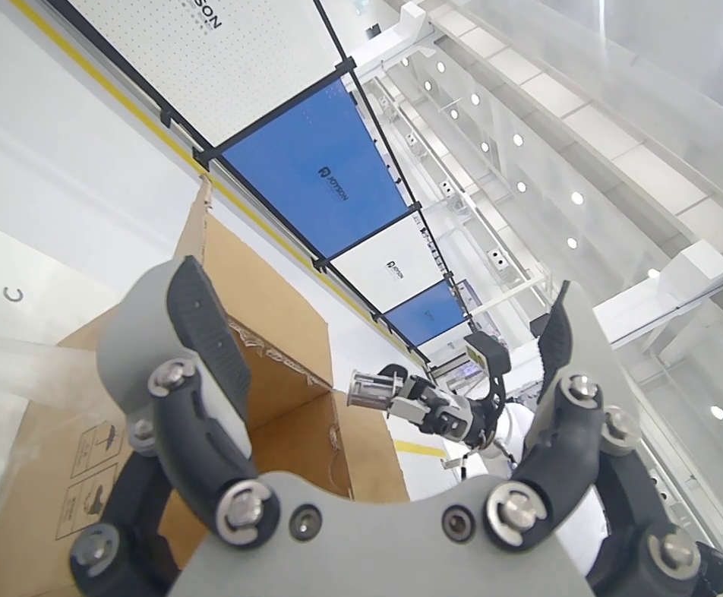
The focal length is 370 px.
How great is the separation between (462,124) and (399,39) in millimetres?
2193

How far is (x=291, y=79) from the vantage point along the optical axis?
2101 millimetres

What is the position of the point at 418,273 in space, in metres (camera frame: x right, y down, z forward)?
(0.650, -0.279, 4.049)

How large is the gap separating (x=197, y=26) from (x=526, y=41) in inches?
260.27

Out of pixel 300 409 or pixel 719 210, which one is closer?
pixel 300 409

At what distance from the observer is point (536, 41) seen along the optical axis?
5.778 metres

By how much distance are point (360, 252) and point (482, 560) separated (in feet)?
11.438

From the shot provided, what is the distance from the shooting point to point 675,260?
4.488 meters

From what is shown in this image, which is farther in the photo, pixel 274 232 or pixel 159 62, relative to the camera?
pixel 274 232

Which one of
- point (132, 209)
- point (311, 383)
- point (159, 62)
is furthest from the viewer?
point (159, 62)

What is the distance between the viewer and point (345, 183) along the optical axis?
9.237ft

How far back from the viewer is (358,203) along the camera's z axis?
300.5 cm

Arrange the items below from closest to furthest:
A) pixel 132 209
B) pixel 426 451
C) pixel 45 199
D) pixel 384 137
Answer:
pixel 45 199
pixel 132 209
pixel 384 137
pixel 426 451

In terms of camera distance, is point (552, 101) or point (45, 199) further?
point (552, 101)

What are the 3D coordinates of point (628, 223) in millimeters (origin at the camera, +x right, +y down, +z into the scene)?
(4268, -1182, 5409)

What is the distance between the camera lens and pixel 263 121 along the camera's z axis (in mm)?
2262

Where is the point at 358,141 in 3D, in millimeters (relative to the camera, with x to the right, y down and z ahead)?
(-19, -1140, 2553)

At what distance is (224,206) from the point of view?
2358mm

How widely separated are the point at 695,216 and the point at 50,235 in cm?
656.6

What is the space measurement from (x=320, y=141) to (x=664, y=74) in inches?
202.50

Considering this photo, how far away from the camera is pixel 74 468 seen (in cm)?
25.0

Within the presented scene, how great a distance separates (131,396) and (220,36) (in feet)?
7.748

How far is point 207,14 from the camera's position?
1728 millimetres
